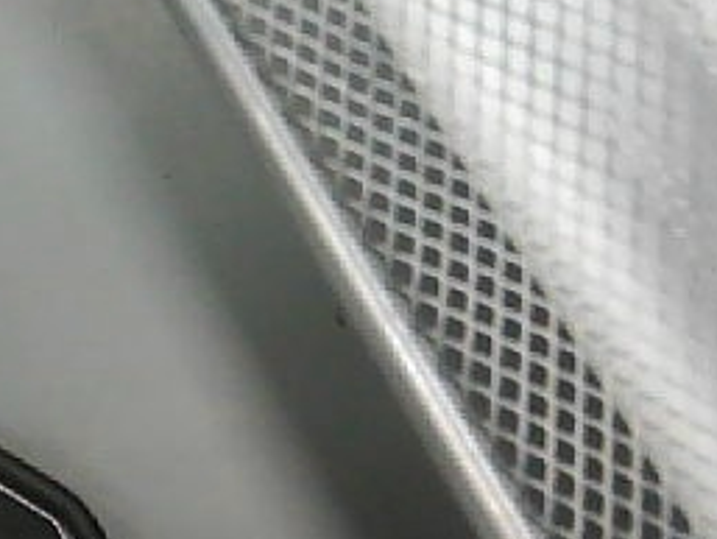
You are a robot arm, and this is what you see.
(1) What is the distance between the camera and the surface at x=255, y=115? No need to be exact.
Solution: 24 centimetres
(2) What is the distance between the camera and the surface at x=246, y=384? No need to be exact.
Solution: 103 centimetres
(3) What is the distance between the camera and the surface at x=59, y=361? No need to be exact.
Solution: 104 centimetres
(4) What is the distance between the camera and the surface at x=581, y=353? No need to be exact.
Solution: 26 centimetres
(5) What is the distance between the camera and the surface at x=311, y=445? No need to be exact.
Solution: 101 centimetres
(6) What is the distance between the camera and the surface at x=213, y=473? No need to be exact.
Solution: 100 centimetres
